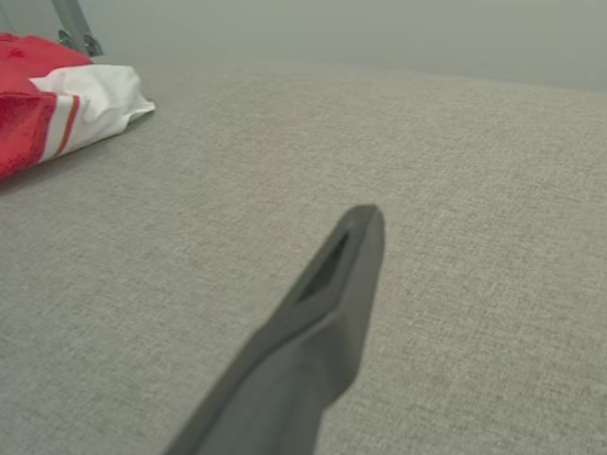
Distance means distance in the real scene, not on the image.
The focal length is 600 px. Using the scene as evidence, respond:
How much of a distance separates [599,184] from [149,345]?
0.694 ft

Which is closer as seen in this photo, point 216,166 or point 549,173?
point 549,173

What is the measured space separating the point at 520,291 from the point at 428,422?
0.066m

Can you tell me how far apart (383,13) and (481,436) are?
0.624m

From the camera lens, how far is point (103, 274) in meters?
0.313

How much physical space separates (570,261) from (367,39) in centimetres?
58.4

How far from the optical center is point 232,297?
276 mm

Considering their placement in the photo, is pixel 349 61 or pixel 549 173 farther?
pixel 349 61

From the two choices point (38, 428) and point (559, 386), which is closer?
point (559, 386)

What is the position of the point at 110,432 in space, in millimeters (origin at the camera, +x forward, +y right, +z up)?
(239, -64, -71)

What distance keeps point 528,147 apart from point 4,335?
0.851 ft

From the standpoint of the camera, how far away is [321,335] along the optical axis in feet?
0.283

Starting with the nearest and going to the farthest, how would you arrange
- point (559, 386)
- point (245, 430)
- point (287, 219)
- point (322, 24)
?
point (245, 430) < point (559, 386) < point (287, 219) < point (322, 24)

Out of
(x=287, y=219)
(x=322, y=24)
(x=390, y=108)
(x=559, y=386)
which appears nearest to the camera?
(x=559, y=386)

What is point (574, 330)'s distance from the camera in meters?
0.208

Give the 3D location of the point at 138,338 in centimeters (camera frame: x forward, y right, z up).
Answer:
(27.2, -6.3, -4.4)

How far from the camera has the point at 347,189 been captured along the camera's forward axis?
0.317m

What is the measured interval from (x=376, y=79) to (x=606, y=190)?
0.712 ft

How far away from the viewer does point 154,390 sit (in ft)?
0.813

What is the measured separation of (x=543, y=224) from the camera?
0.257 meters

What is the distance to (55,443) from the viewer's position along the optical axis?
0.798 ft

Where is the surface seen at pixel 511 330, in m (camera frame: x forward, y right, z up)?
(0.218, 0.077, -0.040)

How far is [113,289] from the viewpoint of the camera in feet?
0.987
